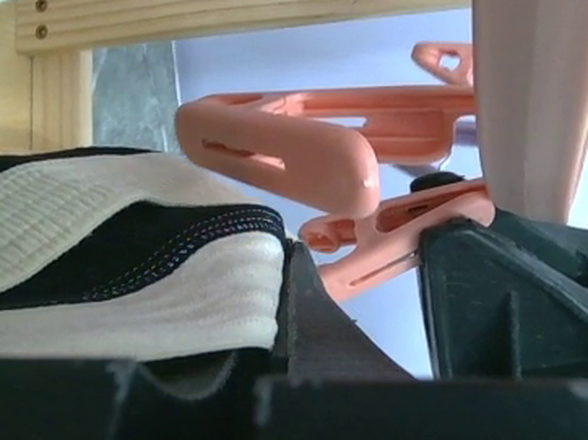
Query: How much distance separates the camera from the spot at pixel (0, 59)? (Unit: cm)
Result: Close to 47.0 cm.
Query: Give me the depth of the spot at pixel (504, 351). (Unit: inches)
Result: The depth is 7.7 in.
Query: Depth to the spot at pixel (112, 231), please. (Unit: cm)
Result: 12.6 cm, roughly.
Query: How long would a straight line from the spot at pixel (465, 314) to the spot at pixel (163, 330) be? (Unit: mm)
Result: Roughly 118 mm.
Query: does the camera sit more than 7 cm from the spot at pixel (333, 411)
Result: No.
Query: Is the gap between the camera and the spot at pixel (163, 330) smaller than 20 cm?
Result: Yes.
